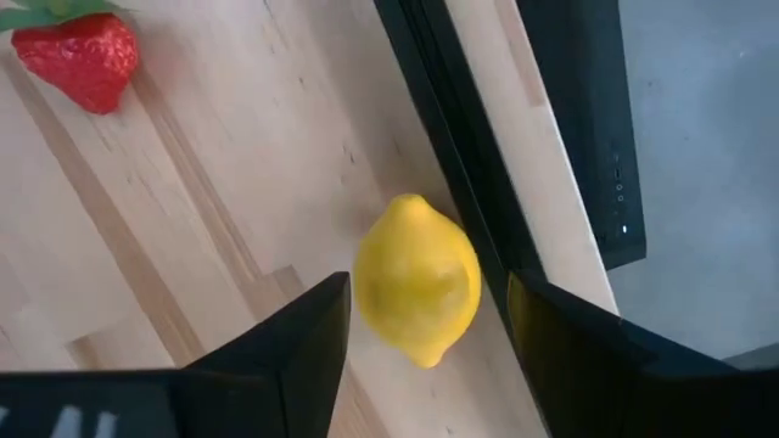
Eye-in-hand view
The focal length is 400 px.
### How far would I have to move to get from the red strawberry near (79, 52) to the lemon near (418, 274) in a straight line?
About 12.9 cm.

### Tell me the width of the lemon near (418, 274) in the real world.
That'd be about 4.4 cm.

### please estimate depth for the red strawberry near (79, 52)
About 12.5 cm from the camera.

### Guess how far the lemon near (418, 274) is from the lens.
It's about 12.0 cm away.

